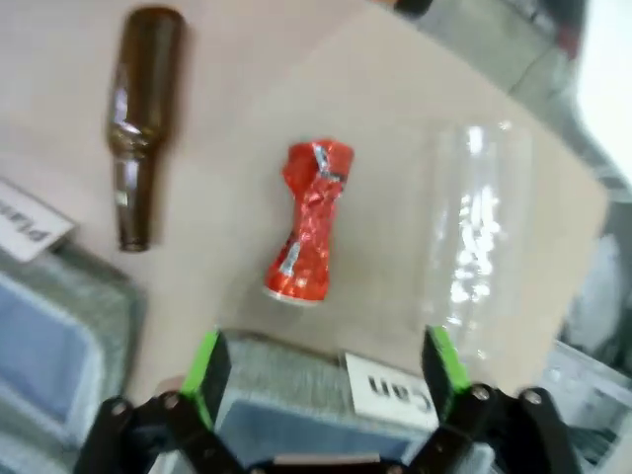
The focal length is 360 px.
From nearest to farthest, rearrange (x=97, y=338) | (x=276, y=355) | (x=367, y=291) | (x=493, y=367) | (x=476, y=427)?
(x=476, y=427)
(x=97, y=338)
(x=276, y=355)
(x=367, y=291)
(x=493, y=367)

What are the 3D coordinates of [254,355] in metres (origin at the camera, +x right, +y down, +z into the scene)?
(-0.050, 0.090, 0.276)

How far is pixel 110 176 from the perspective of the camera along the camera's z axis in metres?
0.271

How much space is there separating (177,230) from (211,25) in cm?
18.6

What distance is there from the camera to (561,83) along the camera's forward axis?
48.77 inches

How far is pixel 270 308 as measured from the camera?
1.016 feet

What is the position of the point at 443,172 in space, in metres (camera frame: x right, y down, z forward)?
(0.120, -0.068, 0.319)

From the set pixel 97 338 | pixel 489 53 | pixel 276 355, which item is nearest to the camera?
pixel 97 338

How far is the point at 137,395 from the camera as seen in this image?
0.300m

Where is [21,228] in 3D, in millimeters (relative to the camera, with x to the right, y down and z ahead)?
(-241, -13, 221)

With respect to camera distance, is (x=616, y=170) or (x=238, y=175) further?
(x=616, y=170)

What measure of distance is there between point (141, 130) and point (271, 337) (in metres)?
0.205

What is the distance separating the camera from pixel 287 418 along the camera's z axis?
0.322 meters

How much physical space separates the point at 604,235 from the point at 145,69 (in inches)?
74.56

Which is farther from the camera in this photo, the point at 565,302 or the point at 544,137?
the point at 565,302

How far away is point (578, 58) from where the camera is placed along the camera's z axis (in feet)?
1.144

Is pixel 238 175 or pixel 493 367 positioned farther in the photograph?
pixel 493 367

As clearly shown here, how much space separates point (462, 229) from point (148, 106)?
0.297m

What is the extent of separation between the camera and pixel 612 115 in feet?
1.177

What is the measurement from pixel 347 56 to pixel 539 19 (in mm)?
1590

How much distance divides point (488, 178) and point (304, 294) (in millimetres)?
218

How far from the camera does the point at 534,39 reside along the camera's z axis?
1.197 metres

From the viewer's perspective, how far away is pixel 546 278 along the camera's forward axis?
0.356 meters
